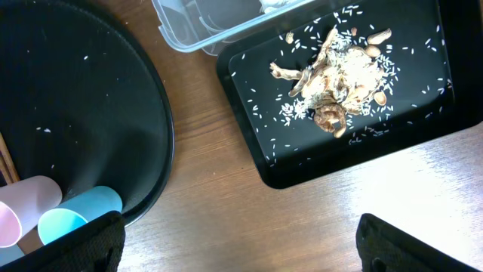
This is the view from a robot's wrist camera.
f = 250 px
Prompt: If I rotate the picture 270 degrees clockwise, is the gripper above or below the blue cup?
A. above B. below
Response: A

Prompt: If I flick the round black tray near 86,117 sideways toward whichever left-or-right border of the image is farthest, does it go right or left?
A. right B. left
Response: A

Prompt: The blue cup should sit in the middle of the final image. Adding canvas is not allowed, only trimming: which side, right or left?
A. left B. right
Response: B

